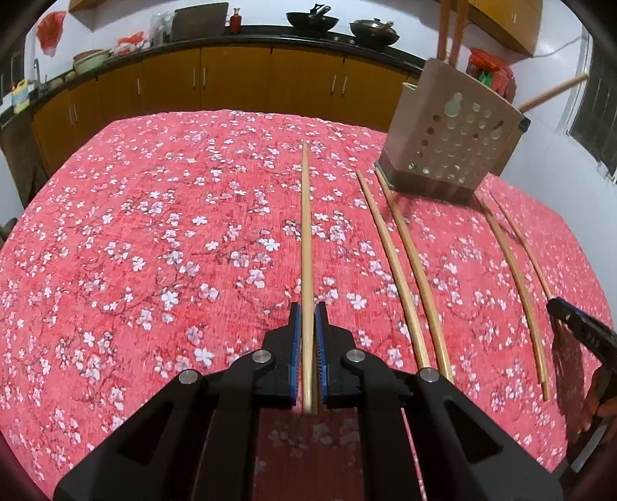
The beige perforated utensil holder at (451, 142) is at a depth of 18.3 centimetres.
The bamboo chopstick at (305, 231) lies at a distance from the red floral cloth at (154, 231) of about 11.1 centimetres.
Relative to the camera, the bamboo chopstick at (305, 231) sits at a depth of 16.4 centimetres.
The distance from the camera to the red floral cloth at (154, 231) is 14.7 centimetres.
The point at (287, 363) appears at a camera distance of 7.3 centimetres.
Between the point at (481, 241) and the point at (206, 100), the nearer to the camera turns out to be the point at (481, 241).
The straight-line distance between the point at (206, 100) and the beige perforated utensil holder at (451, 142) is 132.6 centimetres.
